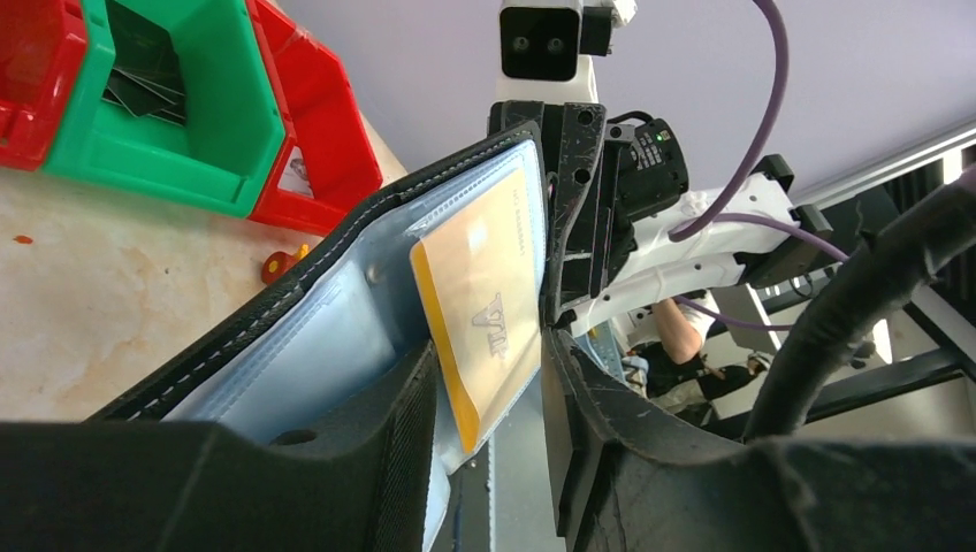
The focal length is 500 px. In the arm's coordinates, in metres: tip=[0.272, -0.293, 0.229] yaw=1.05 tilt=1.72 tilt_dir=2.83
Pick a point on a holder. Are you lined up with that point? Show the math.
Holder: pixel (335, 334)
Where the gripper would land if lowered straight down: (93, 541)
Offset right in the picture ~ -0.042 m (measured in the arm's xy plane; from this camera angle, the point appears right of the landing spot)
Offset up in the picture ~ -0.026 m (measured in the arm's xy plane; from this camera angle, the point appears above the landing spot)
Picture right, in the arm's axes = (cos(yaw), sin(yaw)) = (cos(1.05), sin(1.05)) = (0.498, 0.867)
Picture up, in the arm's axes = (-sin(yaw), cos(yaw)) = (-0.867, 0.498)
Move = offset right * picture right + offset up * picture up = -0.042 * (0.498, 0.867) + (-0.026) * (-0.867, 0.498) = (0.002, -0.049) m
Goal = tip + move = (0.272, -0.293) + (0.002, -0.049) = (0.274, -0.342) m
Distance to move = sqrt(0.002**2 + (-0.049)**2) = 0.049 m
Lined up (within 0.02 m)? 0.049 >= 0.02, so no
